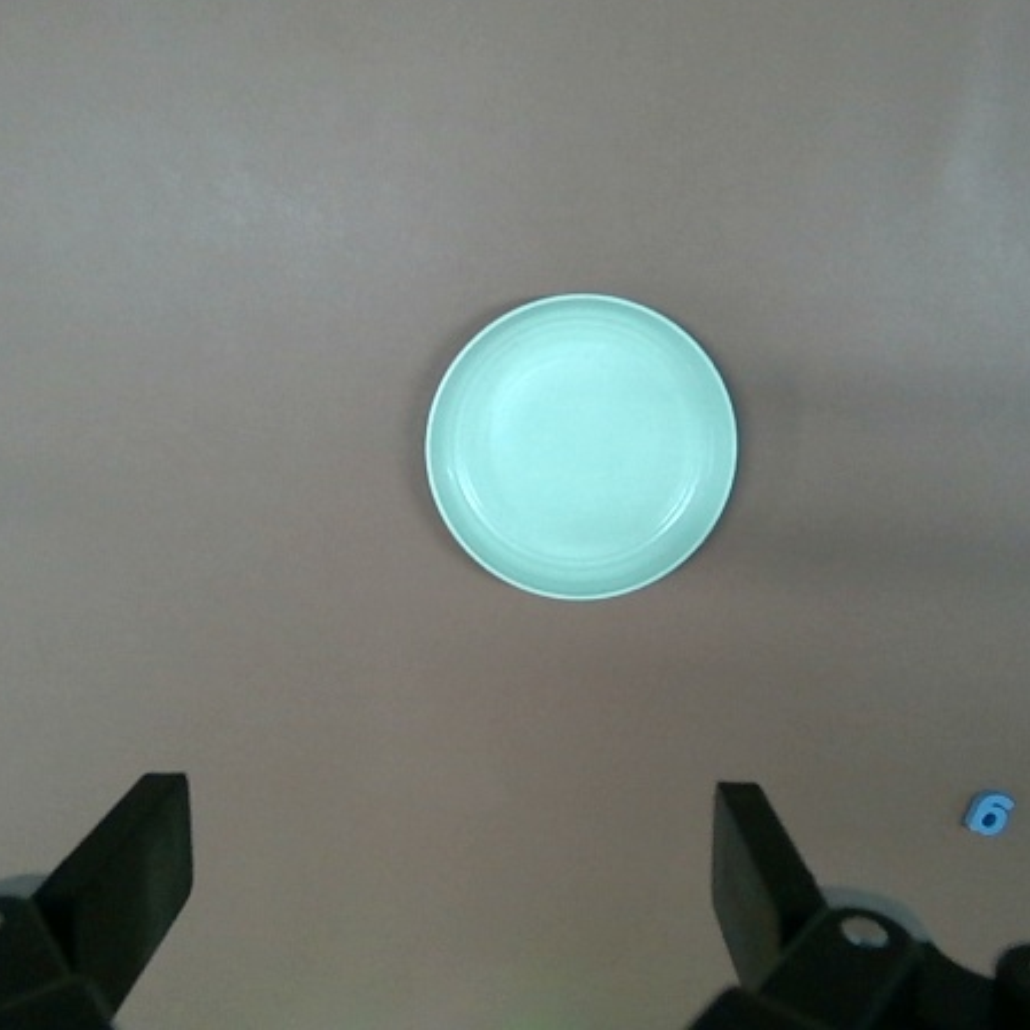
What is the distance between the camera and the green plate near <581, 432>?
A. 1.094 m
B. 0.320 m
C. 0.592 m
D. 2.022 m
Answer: C
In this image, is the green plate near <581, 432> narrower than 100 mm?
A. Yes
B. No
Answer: B
